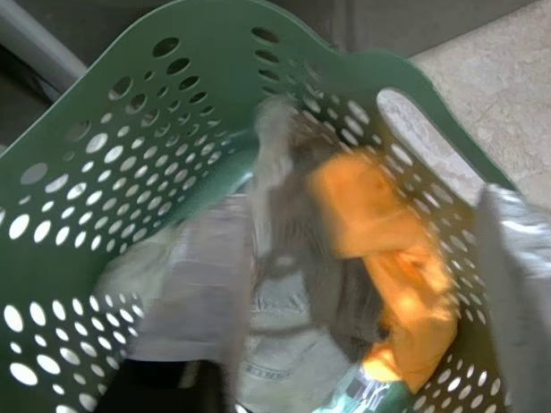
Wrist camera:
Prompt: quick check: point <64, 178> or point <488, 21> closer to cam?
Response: Point <64, 178> is nearer the lens.

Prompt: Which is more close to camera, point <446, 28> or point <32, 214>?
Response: Should be point <32, 214>.

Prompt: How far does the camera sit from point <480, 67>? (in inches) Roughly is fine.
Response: Approximately 27 in.

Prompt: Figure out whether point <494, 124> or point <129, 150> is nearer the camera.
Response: Point <129, 150> is in front.

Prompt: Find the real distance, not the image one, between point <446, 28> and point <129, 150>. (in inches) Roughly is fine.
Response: They're about 15 in apart.

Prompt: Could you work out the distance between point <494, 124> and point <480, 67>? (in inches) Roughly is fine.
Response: Around 3 in, point to point.

